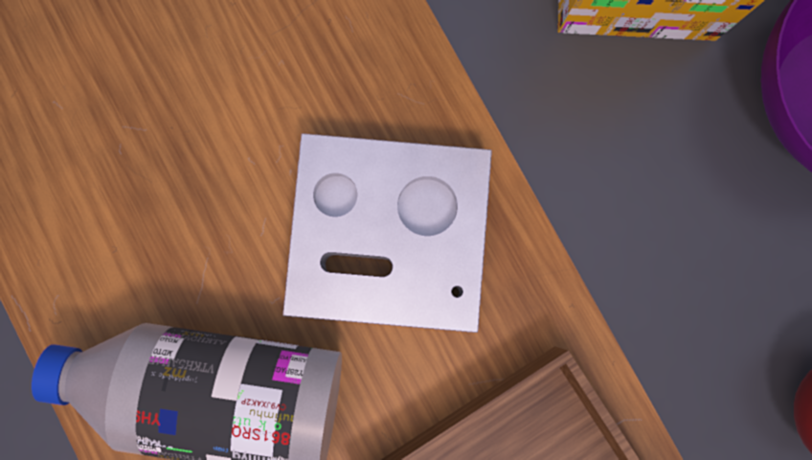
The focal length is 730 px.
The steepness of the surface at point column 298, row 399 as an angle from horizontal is 20 degrees.
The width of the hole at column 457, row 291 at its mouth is 0.7 centimeters.
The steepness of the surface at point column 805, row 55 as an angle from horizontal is 0 degrees.
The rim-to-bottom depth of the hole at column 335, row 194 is 1.1 centimeters.
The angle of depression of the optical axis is 85 degrees.
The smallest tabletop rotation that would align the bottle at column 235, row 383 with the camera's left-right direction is 8 degrees.
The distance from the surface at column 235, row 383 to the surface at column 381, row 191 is 12.7 centimeters.
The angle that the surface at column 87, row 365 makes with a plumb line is 47 degrees.
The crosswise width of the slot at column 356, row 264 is 1.1 centimeters.
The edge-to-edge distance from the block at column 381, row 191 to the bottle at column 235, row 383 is 1.5 centimeters.
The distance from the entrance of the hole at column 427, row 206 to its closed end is 1.2 centimeters.
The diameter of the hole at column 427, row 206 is 3.3 centimeters.
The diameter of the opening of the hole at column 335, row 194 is 2.4 centimeters.
